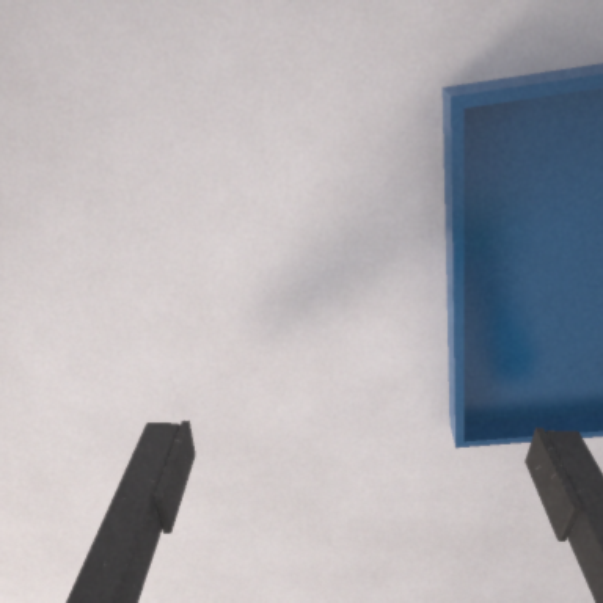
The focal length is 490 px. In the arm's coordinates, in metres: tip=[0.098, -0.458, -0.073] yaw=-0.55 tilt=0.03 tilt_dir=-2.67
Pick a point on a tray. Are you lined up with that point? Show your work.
Tray: at (589, 248)
Spot straight below the gripper: (359, 390)
Gap right in the image ≈ 0.054 m
Gap up in the image ≈ 0.053 m
Image right, in the arm's axes = (cos(yaw), sin(yaw)) = (cos(-0.55), sin(-0.55)) = (0.853, -0.523)
Image up, in the arm's axes = (-sin(yaw), cos(yaw)) = (0.523, 0.853)
Move = gap right · image right + gap up · image up = 0.054 · (0.853, -0.523) + 0.053 · (0.523, 0.853) = (0.074, 0.017) m
New position = tip + move = (0.098, -0.458) + (0.074, 0.017) = (0.172, -0.441) m
Length of the move = √(0.074² + 0.017²) = 0.076 m
Lined up (within 0.02 m)? 0.076 ≥ 0.02, so no
